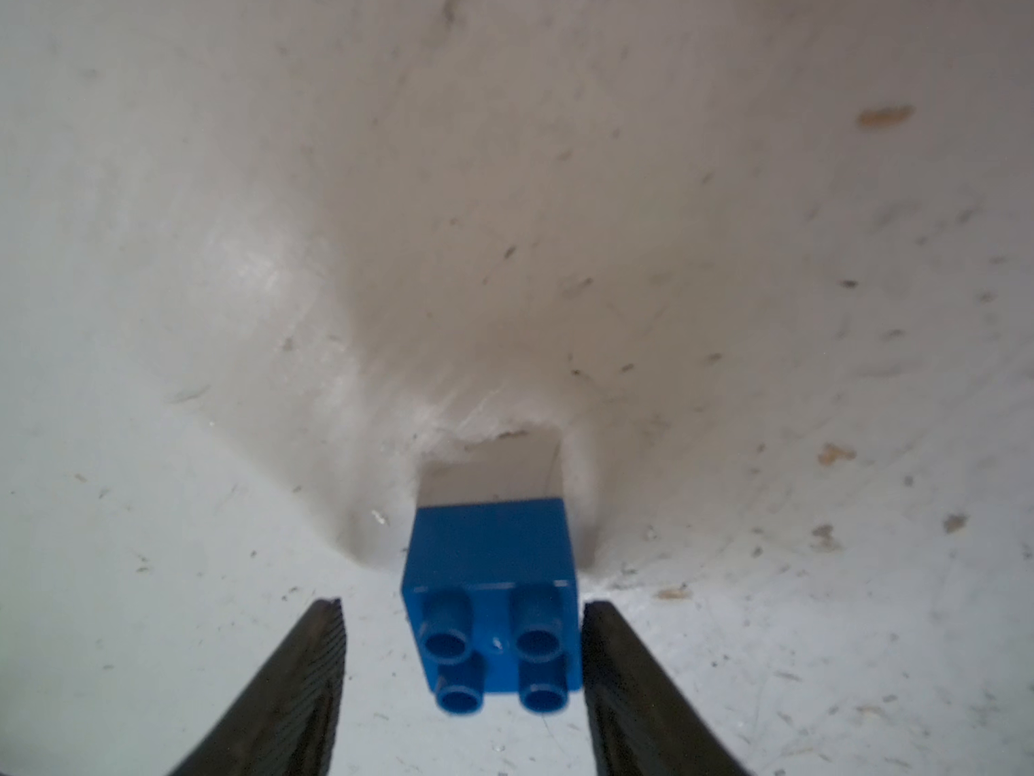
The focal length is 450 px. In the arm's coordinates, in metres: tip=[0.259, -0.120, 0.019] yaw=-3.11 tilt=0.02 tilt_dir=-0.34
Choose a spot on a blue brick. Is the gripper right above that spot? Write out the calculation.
Blue brick: pixel (489, 587)
Going straight down, the gripper lands at: (462, 625)
Gap right in the image ≈ 0.005 m
Gap up in the image ≈ 0.020 m
Image right, in the arm's axes = (cos(yaw), sin(yaw)) = (cos(-3.11), sin(-3.11)) = (-1.000, -0.032)
Image up, in the arm's axes = (-sin(yaw), cos(yaw)) = (0.032, -1.000)
Move = gap right × image right + gap up × image up = 0.005 × (-1.000, -0.032) + 0.020 × (0.032, -1.000) = (-0.004, -0.020) m
Goal = tip + move = (0.259, -0.120) + (-0.004, -0.020) = (0.255, -0.140) m
Length of the move = √((-0.004)² + (-0.020)²) = 0.02040 m
Lined up (within 0.02 m)? 0.02040 ≥ 0.02, so no
